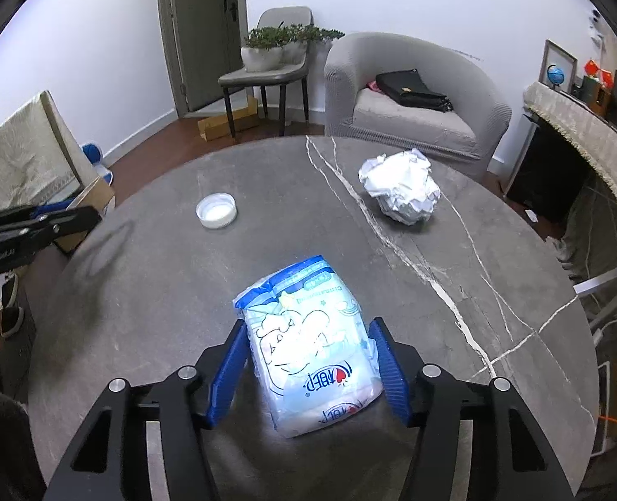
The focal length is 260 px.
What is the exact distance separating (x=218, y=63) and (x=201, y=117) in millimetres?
742

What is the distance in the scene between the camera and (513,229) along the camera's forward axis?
0.596 ft

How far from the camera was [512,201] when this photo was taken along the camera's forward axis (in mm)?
1057

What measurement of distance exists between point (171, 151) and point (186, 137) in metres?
0.21

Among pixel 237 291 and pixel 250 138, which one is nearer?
pixel 237 291

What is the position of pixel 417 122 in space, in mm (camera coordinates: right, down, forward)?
(382, -453, 756)

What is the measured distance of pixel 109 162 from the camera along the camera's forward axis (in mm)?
1399

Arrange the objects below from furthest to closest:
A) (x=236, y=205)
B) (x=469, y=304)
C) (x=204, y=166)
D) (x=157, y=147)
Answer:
(x=157, y=147) > (x=204, y=166) > (x=236, y=205) > (x=469, y=304)

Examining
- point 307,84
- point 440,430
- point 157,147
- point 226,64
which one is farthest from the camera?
point 226,64

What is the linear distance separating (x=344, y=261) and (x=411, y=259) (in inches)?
1.84

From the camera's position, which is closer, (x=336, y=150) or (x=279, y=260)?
(x=279, y=260)

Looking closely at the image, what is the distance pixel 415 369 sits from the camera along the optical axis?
0.08 metres

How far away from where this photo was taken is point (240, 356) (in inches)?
3.93

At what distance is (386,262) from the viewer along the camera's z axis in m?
0.16

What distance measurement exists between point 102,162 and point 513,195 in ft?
8.88

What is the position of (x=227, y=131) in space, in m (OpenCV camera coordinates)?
(-0.519, -0.769, 1.451)

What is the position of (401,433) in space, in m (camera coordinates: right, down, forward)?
(0.045, 0.088, 0.093)

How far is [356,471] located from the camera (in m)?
0.08

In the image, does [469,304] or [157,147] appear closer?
[469,304]

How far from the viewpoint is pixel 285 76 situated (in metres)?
0.97

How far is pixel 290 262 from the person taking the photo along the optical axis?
0.527 feet

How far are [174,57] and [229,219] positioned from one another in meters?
2.35

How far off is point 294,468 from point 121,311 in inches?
5.65
